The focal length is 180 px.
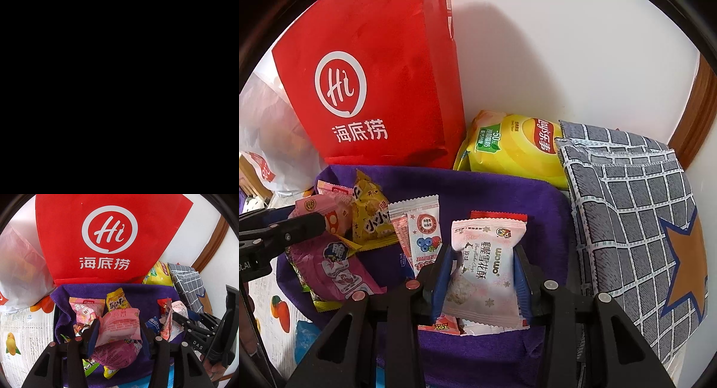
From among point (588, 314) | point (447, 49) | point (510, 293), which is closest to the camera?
point (588, 314)

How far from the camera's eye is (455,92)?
0.646 ft

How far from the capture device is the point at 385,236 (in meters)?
0.177

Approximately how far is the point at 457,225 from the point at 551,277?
0.087 m

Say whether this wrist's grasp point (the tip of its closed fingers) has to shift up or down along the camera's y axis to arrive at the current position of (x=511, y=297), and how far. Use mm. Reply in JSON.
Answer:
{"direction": "down", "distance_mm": 18}

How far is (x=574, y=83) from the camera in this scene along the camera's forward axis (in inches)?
8.21

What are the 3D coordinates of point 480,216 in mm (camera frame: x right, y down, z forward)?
(-1, 13, 180)

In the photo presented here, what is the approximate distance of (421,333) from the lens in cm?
13.3

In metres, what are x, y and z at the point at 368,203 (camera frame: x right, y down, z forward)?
(-0.116, 0.001, 0.164)

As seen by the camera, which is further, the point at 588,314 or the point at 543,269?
the point at 543,269

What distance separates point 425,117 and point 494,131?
92 millimetres

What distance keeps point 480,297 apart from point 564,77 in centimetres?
29.0

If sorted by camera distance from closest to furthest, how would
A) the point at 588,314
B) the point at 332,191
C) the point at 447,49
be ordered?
the point at 588,314 → the point at 447,49 → the point at 332,191

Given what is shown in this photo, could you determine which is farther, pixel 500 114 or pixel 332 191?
pixel 500 114

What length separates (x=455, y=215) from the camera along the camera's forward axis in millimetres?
199

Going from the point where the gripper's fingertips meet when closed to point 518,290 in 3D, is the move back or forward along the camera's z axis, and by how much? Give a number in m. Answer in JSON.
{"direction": "back", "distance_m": 0.039}

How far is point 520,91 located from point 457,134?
0.393ft

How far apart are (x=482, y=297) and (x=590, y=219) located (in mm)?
108

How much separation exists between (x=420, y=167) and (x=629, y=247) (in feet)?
0.828

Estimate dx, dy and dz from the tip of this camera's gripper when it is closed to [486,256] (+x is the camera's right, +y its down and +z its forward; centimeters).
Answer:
(0.1, -0.4, -2.2)

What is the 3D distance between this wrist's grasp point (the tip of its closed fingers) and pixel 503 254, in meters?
0.025

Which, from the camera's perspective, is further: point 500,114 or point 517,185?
point 500,114

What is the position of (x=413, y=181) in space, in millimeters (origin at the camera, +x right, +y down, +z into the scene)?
(-81, -26, 208)

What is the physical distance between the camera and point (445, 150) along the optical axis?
0.628 feet

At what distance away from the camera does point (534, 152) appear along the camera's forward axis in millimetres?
208

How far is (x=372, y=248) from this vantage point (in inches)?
6.83

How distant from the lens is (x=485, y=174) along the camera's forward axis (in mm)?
197
